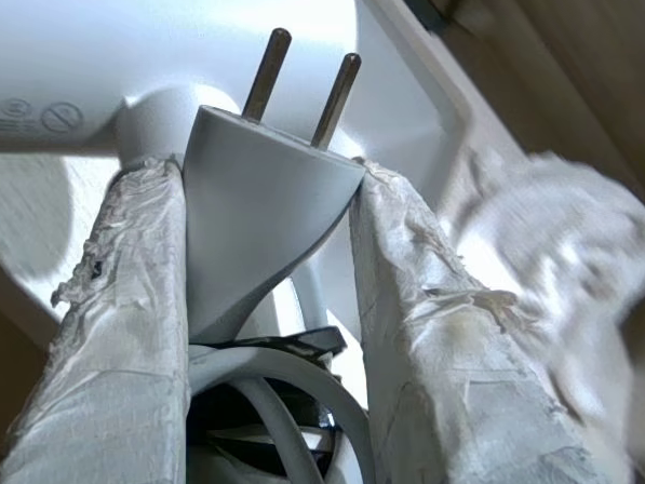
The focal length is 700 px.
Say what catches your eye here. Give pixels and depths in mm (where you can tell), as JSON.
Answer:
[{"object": "white towel", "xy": [552, 243], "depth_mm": 462}, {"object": "grey plug", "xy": [260, 201]}, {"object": "coiled cord", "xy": [286, 441]}, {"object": "white hair dryer", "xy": [120, 21]}]

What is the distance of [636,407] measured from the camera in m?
0.549

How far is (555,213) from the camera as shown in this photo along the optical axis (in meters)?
0.473

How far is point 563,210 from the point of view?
475 mm

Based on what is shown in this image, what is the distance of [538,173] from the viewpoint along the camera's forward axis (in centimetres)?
49.1

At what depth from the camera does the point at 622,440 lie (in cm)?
53.7
